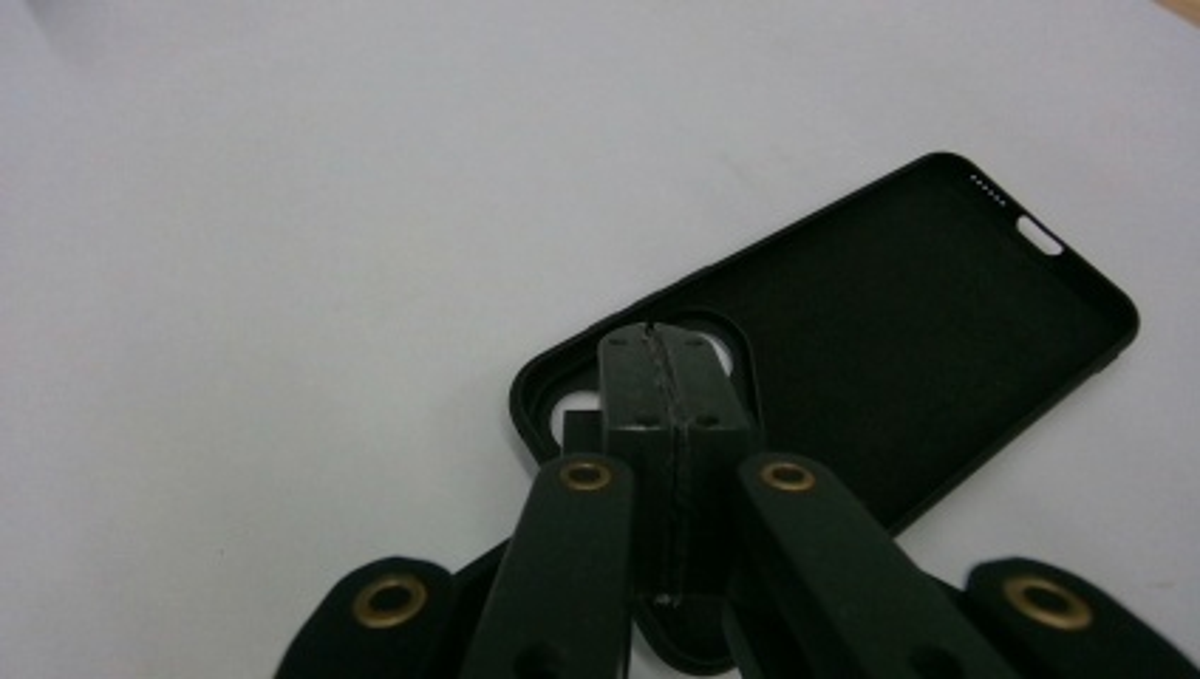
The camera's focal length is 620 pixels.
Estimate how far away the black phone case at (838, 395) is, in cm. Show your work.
Actual span: about 8.6 cm
Edge pixels: (762, 242), (904, 525)
Apparent span = sqrt((904 - 762)^2 + (525 - 242)^2) = 317 px
Distance = focal length * actual span / apparent span = 620 * 8.6 / 317 = 16.8 cm
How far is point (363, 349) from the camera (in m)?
0.161
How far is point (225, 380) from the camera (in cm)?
15.4
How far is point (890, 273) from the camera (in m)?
0.184
